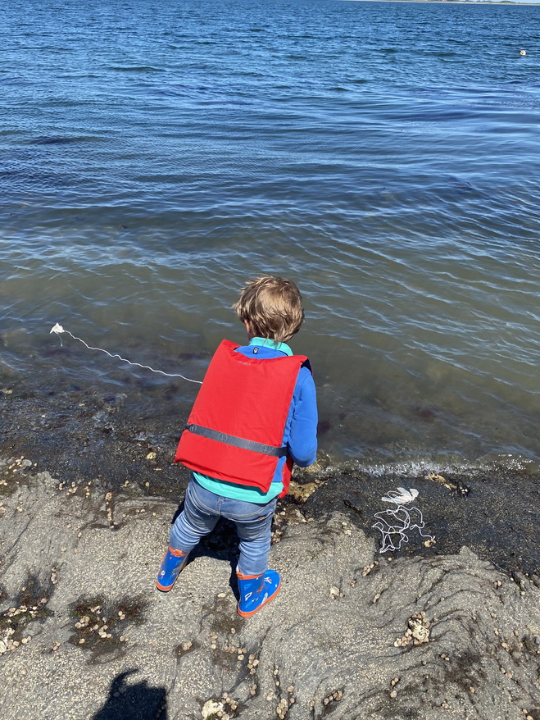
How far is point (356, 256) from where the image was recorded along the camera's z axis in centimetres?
934

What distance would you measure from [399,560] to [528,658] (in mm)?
994

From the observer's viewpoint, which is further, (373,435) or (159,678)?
(373,435)

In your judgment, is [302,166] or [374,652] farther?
[302,166]

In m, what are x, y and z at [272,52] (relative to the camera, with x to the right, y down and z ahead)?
(0.17, -22.42, 37.33)

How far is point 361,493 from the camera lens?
4.70 meters

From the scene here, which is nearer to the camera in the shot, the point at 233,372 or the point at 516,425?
the point at 233,372

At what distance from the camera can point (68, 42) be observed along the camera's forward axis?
125 ft

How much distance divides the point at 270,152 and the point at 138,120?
6131 millimetres

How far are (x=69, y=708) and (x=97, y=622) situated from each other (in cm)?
52

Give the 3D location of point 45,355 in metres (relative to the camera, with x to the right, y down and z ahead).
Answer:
(-2.87, -0.06, 6.64)

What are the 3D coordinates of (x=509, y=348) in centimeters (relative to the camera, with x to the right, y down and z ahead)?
(319, -16, 698)

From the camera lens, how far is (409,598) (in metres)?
3.70

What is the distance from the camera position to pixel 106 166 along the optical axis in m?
13.6

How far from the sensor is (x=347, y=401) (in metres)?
6.05

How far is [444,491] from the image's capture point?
4.76m

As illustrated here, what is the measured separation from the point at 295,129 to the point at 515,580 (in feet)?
54.3

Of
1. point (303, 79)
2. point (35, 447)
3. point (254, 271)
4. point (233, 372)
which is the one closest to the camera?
point (233, 372)

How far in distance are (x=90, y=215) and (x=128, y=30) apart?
2012 inches

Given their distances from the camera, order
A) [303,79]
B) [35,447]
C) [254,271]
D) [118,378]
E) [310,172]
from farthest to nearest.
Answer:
[303,79]
[310,172]
[254,271]
[118,378]
[35,447]

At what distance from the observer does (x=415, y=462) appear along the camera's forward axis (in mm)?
5143

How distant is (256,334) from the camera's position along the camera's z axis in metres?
3.15

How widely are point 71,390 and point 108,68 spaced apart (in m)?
28.2
